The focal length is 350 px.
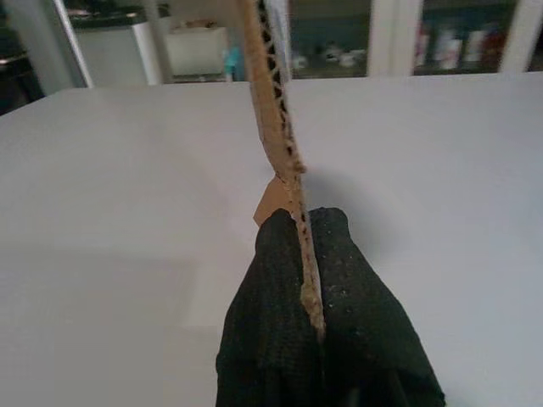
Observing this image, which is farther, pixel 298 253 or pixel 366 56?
pixel 366 56

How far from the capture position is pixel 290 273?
6.8 cm

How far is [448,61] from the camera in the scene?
36.33 inches

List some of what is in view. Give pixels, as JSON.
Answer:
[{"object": "cardboard", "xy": [276, 127]}]

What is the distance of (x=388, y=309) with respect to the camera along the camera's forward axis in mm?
62

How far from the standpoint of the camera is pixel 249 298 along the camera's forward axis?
66 millimetres

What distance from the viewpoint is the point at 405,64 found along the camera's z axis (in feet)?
3.014

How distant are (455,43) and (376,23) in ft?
0.721

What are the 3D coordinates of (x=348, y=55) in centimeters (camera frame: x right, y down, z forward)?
(21.3, -41.2, 95.0)

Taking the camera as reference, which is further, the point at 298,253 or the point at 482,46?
the point at 482,46

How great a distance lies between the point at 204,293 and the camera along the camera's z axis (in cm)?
20.9

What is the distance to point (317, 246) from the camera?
72 millimetres

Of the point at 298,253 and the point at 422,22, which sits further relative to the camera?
the point at 422,22

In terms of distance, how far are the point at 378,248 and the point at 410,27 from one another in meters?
0.861

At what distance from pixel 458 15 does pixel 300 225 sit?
3.439ft

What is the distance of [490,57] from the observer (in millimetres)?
901

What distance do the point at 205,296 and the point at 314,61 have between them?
90.4cm

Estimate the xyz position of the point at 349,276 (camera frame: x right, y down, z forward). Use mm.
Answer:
(15, 14, 66)
